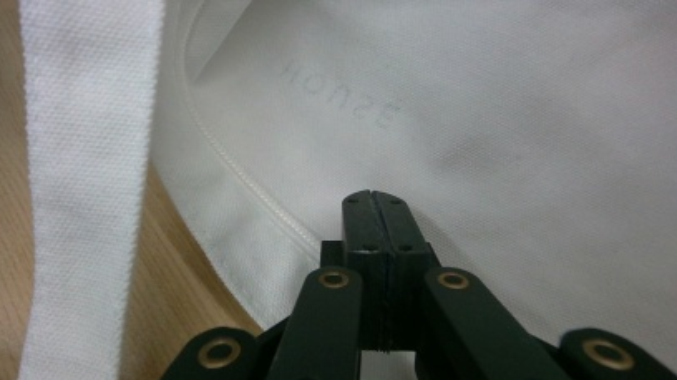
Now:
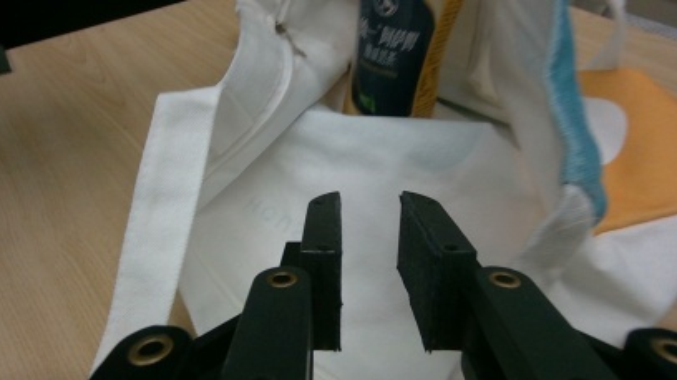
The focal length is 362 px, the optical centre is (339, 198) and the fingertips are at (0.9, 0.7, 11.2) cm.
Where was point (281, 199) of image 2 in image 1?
[331, 62]
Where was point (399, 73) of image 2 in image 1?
out of view
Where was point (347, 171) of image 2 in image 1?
[439, 9]
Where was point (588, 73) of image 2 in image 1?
out of view
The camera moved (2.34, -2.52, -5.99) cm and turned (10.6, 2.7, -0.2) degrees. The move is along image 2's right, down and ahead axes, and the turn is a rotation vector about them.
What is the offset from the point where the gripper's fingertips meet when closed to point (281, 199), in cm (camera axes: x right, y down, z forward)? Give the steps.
Match in image 1: (331, 62)
Lens distortion: small
Corrected for the turn = (331, 62) rotated by (-10.6, -2.7, 0.2) degrees = (315, 134)
Disparity in y = 134 − 199 = -65 px
Pixels from centre = 134 − 198 = -64 px
Depth = (focal length × move down − pixels from centre × move ahead) ÷ disparity = (362 × (-2.52) − (-64) × (-5.99)) ÷ (-65) = (-912.24 − 383.36) ÷ (-65) = -1295.6 ÷ (-65) = 19.9 cm
Right of the camera = (x − centre x) × depth ÷ focal length = (281 − 339) × 19.9 ÷ 362 = -3.2 cm
Down from the camera = (y − centre y) × depth ÷ focal length = (199 − 198) × 19.9 ÷ 362 = 0.1 cm
From the fingertips = (right, down, depth) − fingertips = (-3.2, 0.1, 19.9) − (0.9, 0.7, 11.2) = (-4.1, -0.6, 8.7) cm
Is that point where the fingertips would close? no
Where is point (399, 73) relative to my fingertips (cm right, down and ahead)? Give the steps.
Match in image 1: out of view, so can't triangulate
Estimated depth ≈ 19.5 cm
Right of the camera = (x − centre x) × depth ÷ focal length = (399 − 339) × 19.5 ÷ 362 = 3.2 cm
Down from the camera = (y − centre y) × depth ÷ focal length = (73 − 198) × 19.5 ÷ 362 = -6.7 cm
From the fingertips = (right, down, depth) − fingertips = (3.2, -6.7, 19.5) − (0.9, 0.7, 11.2) = (2.3, -7.4, 8.3) cm
Is that point where the fingertips would close? no
